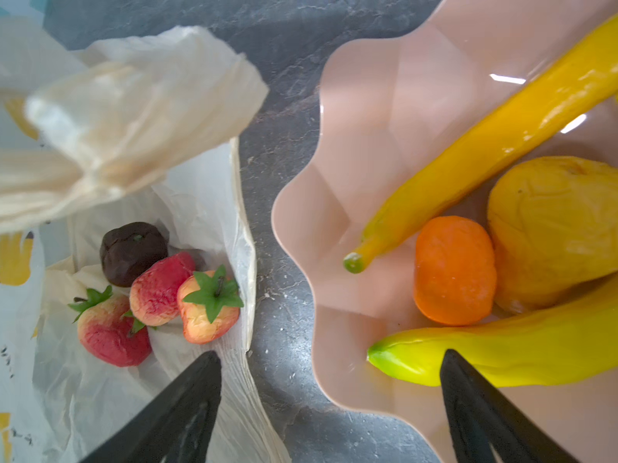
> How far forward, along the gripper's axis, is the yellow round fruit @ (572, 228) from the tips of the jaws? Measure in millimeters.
~39 millimeters
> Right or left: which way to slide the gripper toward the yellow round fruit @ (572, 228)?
Right
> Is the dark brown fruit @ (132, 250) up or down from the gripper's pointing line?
Down
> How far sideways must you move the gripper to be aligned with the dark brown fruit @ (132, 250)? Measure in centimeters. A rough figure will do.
20 centimeters left
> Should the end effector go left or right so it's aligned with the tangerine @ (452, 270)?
Right
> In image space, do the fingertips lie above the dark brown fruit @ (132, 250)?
No
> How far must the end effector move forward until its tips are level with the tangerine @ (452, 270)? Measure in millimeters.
~52 millimeters
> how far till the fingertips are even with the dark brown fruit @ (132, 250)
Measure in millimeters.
~157 millimeters
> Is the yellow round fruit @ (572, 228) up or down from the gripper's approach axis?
Up
